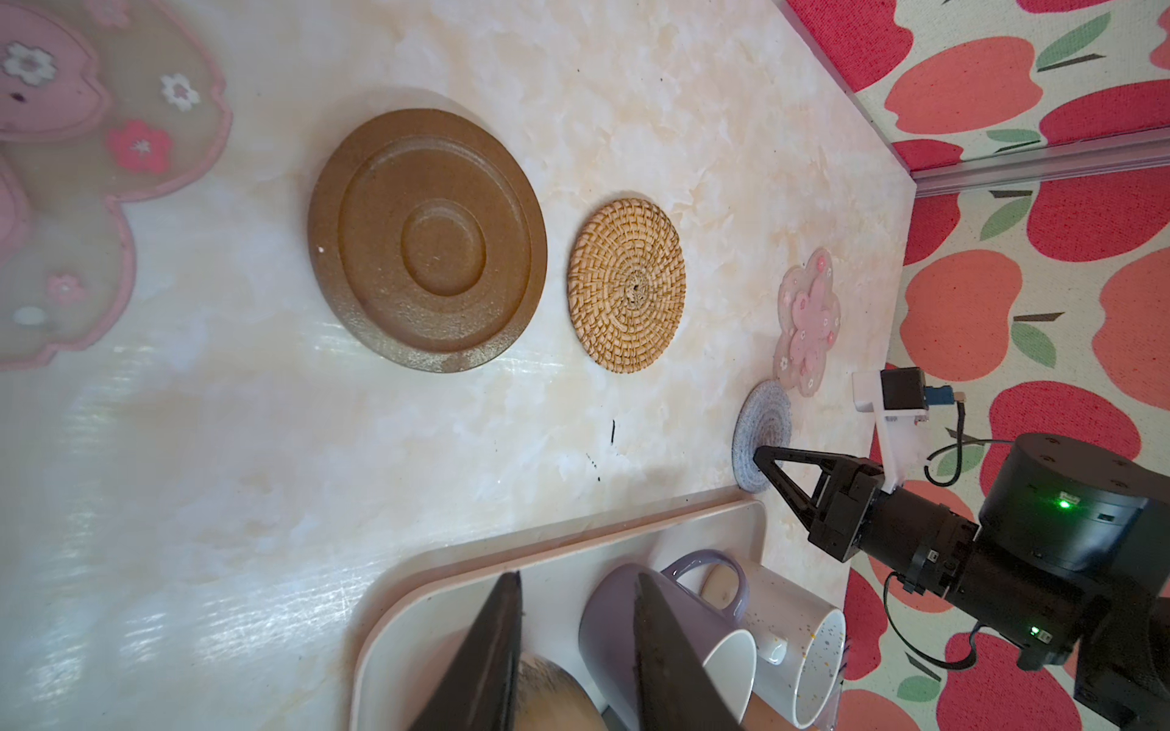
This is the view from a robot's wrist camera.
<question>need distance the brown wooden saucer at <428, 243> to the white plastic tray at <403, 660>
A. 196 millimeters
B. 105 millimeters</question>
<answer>A.</answer>
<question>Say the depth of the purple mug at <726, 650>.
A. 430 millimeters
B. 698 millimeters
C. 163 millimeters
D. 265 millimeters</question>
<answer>D.</answer>
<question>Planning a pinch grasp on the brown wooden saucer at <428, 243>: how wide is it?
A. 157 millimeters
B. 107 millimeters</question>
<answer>B.</answer>
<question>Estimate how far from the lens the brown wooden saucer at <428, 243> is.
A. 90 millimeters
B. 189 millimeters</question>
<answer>B.</answer>
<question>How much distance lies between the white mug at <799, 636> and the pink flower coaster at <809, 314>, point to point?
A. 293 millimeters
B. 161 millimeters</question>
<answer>A.</answer>
